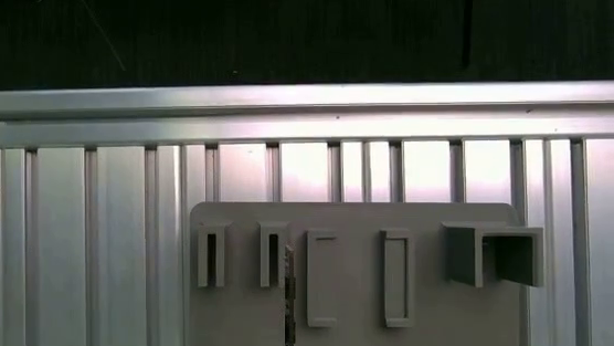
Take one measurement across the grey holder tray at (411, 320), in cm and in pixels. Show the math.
Real size ≈ 21.5 cm
Edges: (190, 331), (526, 331)
Size in the image = 526 - 190 = 336 px
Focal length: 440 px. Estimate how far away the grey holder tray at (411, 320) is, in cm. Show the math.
Distance = focal length · real size / size in the image = 440 · 21.5 / 336 = 28.2 cm
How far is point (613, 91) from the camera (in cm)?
28.2
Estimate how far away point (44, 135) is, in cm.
28.3
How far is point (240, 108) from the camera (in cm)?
28.3
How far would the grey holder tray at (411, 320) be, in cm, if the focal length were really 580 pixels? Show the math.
Distance = focal length · real size / size in the image = 580 · 21.5 / 336 = 37.1 cm
